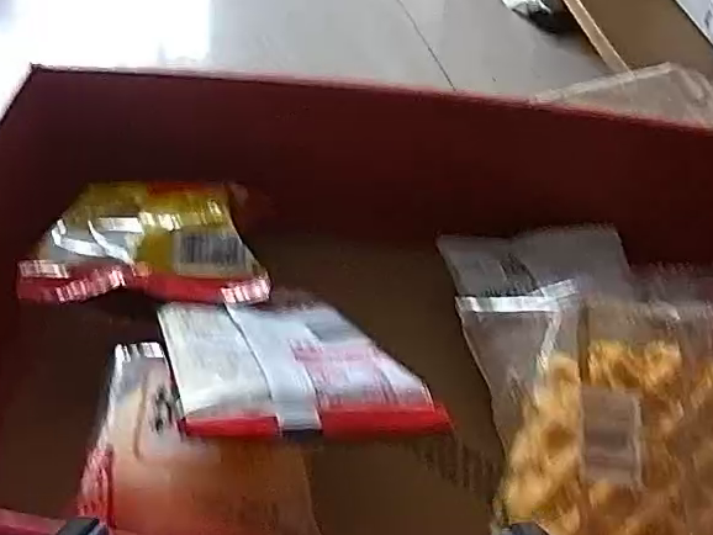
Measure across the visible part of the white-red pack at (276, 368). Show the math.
Real size ~ 5.6 cm
Opposite edges: (172, 368), (405, 368)
Size in the image = 405 - 172 = 233 px
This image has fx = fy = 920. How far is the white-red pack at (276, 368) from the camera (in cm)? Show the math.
Distance = focal length * real size / size in the image = 920 * 5.6 / 233 = 22.1 cm
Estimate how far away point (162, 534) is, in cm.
22.4
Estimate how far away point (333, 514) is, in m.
0.269
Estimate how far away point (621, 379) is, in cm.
23.3
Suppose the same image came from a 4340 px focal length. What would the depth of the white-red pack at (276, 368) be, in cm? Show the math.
Distance = focal length * real size / size in the image = 4340 * 5.6 / 233 = 104.3 cm
